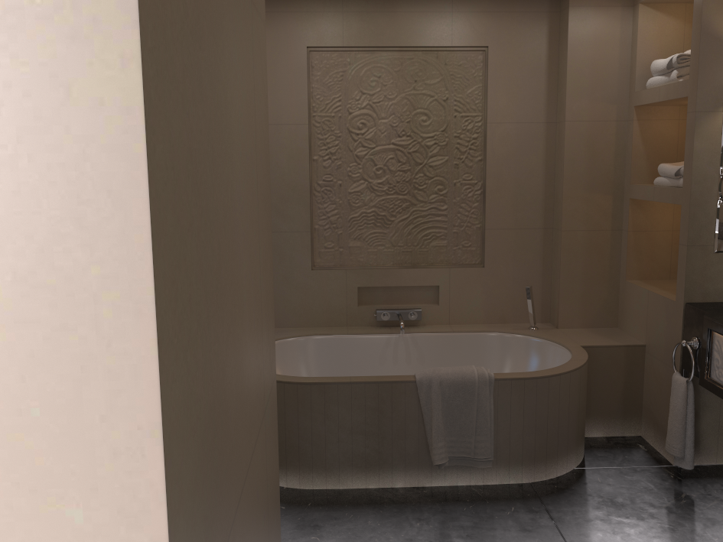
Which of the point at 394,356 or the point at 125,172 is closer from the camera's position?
the point at 125,172

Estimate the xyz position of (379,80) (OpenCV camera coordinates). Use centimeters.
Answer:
(10, -113, 402)

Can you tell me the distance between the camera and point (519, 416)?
128 inches

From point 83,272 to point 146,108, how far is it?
0.11m

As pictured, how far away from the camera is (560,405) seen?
3.31 metres

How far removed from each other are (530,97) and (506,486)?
7.34 feet

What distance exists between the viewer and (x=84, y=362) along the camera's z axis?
1.50ft

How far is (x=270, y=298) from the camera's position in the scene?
3.95 feet

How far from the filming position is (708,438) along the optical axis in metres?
3.46

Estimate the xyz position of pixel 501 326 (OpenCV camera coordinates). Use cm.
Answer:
(86, 34, 419)

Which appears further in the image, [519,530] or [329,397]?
[329,397]

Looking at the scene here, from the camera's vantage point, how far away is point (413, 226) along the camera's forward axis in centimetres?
417

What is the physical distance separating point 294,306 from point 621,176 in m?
2.11

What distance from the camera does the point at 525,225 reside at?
417cm

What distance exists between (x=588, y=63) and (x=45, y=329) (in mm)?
3939

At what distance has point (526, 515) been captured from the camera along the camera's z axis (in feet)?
9.86

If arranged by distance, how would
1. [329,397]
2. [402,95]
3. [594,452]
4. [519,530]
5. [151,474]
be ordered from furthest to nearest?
[402,95] > [594,452] > [329,397] > [519,530] > [151,474]

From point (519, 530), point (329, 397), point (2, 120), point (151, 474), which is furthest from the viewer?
point (329, 397)

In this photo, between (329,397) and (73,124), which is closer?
(73,124)

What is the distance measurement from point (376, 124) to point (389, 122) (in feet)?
0.28

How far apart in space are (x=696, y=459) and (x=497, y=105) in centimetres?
223

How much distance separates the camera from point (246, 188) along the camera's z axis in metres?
0.91

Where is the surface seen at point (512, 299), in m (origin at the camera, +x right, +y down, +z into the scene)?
(0.95, 0.18, 4.24)
